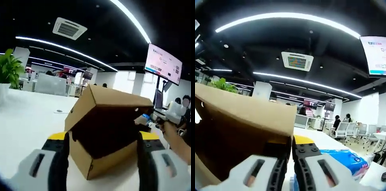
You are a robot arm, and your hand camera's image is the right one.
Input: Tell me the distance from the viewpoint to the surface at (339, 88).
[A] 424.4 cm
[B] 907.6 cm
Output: A
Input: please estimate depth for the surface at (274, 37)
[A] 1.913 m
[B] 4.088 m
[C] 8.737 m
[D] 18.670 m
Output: A
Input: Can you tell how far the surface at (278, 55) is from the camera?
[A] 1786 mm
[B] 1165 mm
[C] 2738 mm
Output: C
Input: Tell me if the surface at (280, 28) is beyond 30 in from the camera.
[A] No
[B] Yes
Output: B
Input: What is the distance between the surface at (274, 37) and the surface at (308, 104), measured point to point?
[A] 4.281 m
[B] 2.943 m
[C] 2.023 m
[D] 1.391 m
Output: B
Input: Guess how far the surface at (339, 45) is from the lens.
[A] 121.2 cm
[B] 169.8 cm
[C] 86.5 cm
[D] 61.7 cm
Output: B
